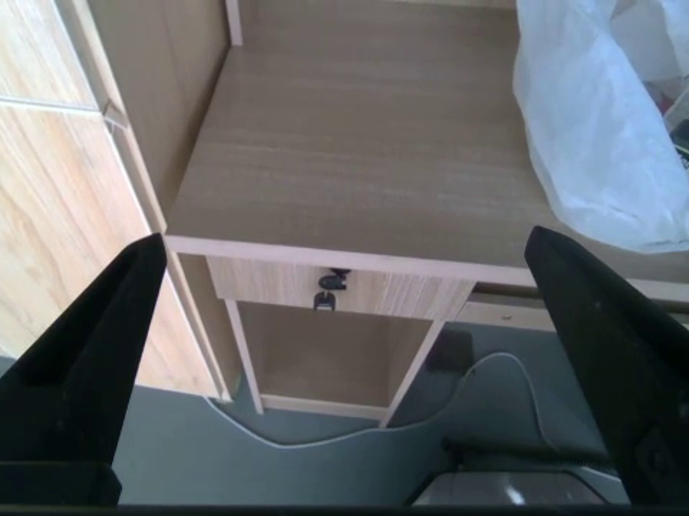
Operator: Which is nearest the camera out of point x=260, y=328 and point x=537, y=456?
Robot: That's point x=260, y=328.
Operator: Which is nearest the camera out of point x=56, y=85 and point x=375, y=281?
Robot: That's point x=56, y=85.
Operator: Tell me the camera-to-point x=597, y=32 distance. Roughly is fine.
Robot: Roughly 0.42 meters.
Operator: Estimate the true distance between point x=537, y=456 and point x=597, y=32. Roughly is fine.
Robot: 0.89 meters
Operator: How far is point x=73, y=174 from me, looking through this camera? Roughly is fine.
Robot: About 0.44 meters from the camera.
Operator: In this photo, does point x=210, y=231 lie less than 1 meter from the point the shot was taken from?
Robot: yes
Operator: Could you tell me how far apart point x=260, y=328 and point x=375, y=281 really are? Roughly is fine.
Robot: They're about 0.41 meters apart.
